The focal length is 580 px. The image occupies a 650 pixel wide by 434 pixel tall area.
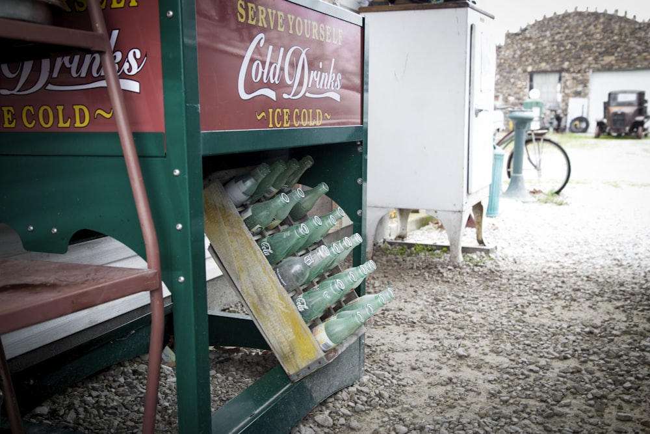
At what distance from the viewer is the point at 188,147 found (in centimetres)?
130

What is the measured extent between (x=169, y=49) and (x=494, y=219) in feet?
16.8

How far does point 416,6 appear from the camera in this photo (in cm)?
375

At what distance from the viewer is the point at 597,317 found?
10.1 ft

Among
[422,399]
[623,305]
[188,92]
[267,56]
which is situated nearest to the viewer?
[188,92]

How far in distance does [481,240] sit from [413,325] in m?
1.81

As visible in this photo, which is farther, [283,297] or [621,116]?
[621,116]

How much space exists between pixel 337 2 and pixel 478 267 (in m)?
2.08

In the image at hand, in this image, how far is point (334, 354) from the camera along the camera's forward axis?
1.84 meters

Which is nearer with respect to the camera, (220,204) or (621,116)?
(220,204)

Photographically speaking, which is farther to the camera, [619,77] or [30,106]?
[619,77]

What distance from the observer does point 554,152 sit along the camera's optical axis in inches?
543

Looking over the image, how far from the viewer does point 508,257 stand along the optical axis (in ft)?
14.4

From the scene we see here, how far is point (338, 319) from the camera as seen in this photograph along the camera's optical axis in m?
1.91

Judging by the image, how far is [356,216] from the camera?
2299 millimetres

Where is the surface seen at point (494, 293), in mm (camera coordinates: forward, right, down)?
(3504, 1025, 464)

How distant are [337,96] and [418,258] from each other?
7.84 feet

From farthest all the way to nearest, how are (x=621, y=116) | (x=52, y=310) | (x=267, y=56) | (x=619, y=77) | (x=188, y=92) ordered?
(x=619, y=77), (x=621, y=116), (x=267, y=56), (x=188, y=92), (x=52, y=310)

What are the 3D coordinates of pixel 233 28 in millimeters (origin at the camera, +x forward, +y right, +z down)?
(1487, -235, -483)

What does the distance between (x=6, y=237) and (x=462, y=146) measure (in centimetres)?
271

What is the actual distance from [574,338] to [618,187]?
6.39 m

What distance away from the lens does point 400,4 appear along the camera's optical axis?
3861 millimetres

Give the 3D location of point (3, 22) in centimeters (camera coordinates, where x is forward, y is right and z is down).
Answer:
(104, -58, -35)
